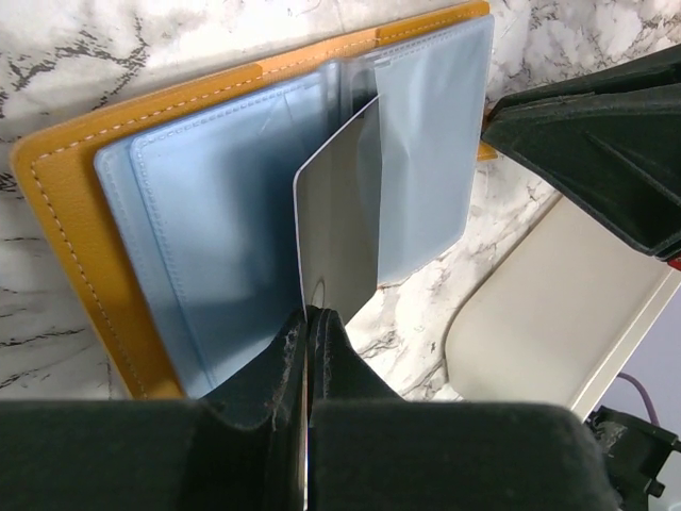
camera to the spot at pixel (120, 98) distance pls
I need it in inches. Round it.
4 in
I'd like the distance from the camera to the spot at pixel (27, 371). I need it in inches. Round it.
4 in
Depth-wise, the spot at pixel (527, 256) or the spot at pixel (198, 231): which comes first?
the spot at pixel (198, 231)
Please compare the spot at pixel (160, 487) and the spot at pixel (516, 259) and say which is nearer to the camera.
the spot at pixel (160, 487)
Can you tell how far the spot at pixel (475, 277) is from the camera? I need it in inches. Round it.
11 in
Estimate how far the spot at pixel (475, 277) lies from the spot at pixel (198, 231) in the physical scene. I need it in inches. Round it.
8 in
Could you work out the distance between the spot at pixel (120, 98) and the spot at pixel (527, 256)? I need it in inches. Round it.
10 in
